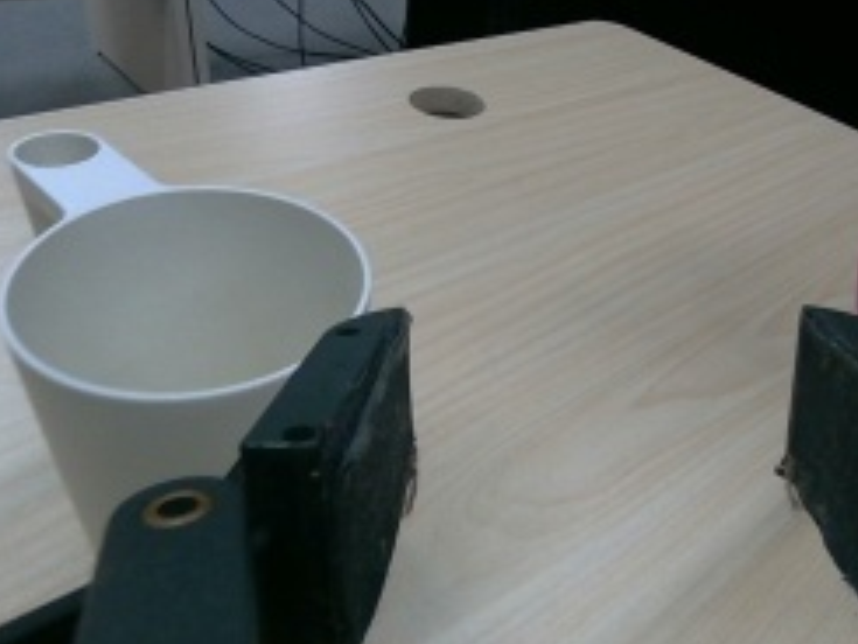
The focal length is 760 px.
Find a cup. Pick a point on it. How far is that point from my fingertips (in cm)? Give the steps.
Where the fingertips would meet: pixel (606, 359), depth ≈ 11.4 cm
Cup: pixel (176, 309), depth ≈ 20.5 cm
Forward = object depth − fingertip depth = 20.5 − 11.4 = 9.1 cm
Right of the fingertips ≈ -10.8 cm
Down from the fingertips ≈ -0.7 cm
Total distance = √(forward² + right² + down²) = √(9.1² + (-10.8)² + (-0.7)²) = 14.1 cm
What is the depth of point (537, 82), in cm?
53.9
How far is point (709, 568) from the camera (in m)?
0.241
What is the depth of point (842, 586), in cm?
24.3
